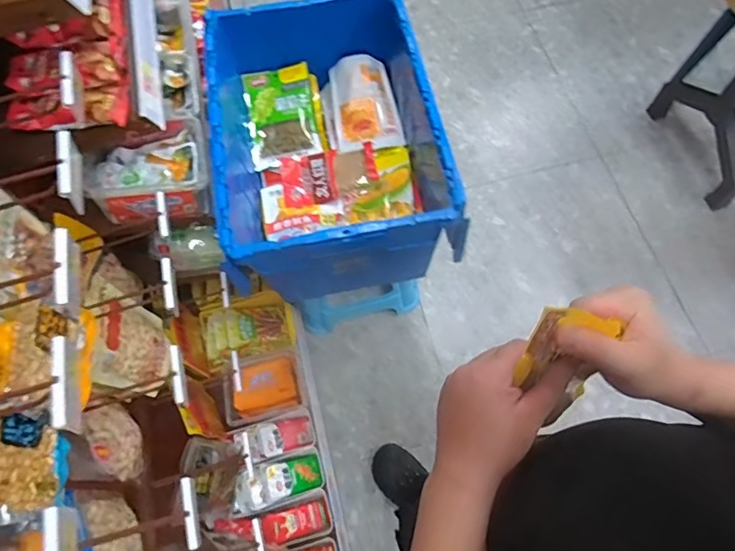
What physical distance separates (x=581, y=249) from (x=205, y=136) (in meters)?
1.186

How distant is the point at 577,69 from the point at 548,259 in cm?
76.5

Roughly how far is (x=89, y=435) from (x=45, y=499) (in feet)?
0.686

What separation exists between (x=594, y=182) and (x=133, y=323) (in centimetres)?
144.8

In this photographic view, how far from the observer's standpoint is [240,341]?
1322 mm

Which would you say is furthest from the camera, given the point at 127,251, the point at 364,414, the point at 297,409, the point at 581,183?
the point at 581,183

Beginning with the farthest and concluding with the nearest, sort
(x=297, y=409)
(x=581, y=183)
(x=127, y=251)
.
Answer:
1. (x=581, y=183)
2. (x=297, y=409)
3. (x=127, y=251)

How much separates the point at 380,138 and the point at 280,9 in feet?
1.081

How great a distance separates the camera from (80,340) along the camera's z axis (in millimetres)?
704

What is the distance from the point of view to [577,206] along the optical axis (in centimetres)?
164.1

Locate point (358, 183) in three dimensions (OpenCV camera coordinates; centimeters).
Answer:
(-1.7, -19.4, 107.1)

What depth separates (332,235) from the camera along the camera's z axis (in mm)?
839

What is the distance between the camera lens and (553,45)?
73.04 inches

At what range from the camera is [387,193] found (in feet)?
3.497

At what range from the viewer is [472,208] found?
1665 millimetres

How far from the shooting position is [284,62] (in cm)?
114.9

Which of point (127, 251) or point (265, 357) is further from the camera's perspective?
point (265, 357)

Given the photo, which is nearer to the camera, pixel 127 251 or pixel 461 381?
pixel 461 381

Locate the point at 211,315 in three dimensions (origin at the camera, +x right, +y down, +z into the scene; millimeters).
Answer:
(-404, 105, 1335)

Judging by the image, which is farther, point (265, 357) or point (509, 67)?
point (509, 67)

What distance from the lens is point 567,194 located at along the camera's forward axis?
1660 millimetres

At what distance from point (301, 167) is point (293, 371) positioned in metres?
0.499

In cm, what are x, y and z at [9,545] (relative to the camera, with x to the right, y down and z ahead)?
(-40.5, 30.6, 58.9)
